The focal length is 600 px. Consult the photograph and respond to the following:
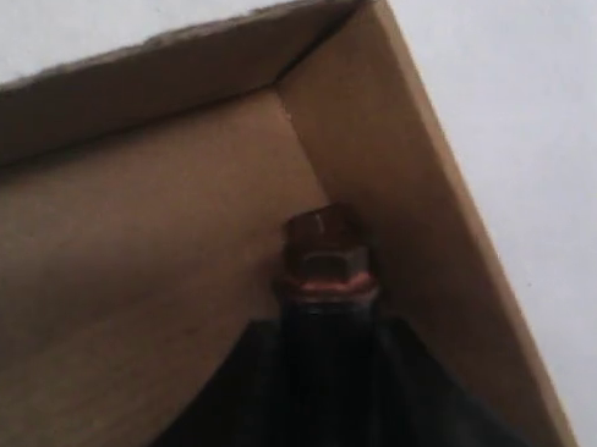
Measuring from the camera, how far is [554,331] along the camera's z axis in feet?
0.67

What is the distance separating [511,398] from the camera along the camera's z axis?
13.4 centimetres

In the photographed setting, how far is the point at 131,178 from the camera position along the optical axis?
148 mm

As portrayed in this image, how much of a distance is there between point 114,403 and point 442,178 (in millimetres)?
90

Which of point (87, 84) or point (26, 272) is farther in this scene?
point (26, 272)

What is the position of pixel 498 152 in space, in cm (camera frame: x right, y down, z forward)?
(6.8, -2.4, 20.2)

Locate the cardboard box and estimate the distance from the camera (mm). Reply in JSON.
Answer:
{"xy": [417, 197], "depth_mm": 135}

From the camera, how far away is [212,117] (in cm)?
15.9

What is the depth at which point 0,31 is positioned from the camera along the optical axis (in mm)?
139

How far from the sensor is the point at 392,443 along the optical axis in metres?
0.10

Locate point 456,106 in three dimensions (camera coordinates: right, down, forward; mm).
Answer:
(52, -39, 196)

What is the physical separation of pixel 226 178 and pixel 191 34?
5.9 cm

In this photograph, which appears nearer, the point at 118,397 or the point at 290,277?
the point at 290,277

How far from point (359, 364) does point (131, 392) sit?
0.06 meters

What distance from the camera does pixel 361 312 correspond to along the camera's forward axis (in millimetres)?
106

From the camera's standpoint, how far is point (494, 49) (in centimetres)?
20.7

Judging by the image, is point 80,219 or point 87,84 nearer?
point 87,84

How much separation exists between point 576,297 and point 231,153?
13.2cm
